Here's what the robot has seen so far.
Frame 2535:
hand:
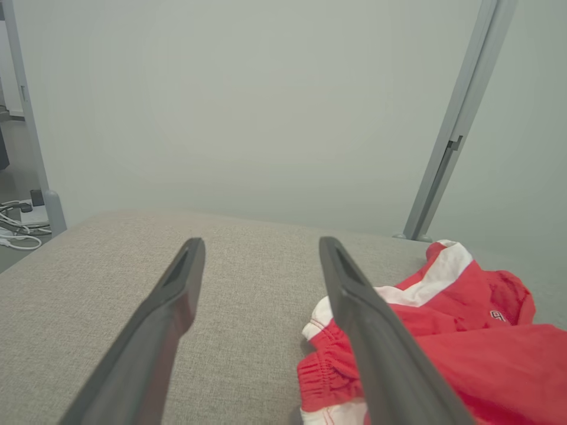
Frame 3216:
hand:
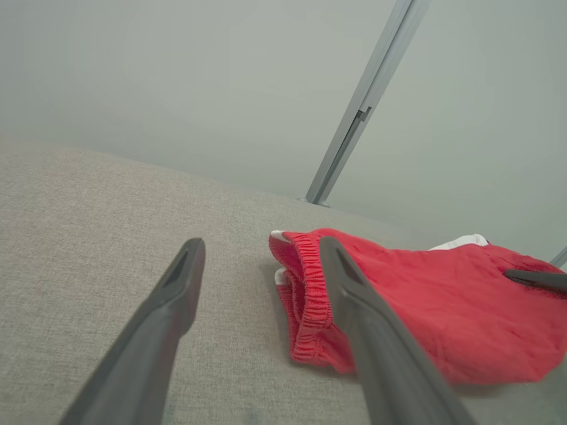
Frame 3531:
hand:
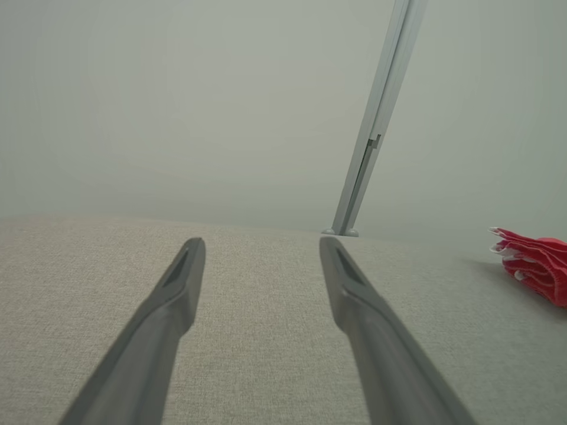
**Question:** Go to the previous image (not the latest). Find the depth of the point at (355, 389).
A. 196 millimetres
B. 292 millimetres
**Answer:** A

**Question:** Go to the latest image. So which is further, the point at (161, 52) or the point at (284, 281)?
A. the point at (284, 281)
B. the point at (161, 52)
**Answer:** B

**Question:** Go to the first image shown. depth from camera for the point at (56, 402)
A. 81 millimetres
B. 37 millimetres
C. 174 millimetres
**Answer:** C

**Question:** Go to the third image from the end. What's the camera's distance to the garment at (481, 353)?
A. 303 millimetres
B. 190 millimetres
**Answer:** B

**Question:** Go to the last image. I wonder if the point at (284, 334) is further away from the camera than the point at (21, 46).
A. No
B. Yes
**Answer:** A

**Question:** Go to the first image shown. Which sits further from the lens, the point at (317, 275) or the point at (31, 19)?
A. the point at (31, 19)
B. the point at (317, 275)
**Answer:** A

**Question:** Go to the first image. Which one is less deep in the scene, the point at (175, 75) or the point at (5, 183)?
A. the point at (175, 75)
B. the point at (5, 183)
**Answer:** A

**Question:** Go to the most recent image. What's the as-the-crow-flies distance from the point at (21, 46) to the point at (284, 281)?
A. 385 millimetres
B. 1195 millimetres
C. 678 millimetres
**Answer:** C

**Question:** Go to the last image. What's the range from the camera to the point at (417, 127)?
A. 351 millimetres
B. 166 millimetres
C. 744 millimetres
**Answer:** C

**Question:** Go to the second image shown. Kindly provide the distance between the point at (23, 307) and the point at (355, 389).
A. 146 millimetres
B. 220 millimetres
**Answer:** B

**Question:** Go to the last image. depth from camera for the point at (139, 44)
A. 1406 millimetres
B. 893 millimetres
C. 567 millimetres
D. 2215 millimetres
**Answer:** C

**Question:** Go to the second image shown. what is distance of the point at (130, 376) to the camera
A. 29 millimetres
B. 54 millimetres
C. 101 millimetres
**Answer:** B

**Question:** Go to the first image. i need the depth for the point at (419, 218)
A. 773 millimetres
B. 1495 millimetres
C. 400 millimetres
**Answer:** A

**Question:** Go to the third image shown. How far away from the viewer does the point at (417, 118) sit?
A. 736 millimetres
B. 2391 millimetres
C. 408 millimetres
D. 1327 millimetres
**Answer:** A

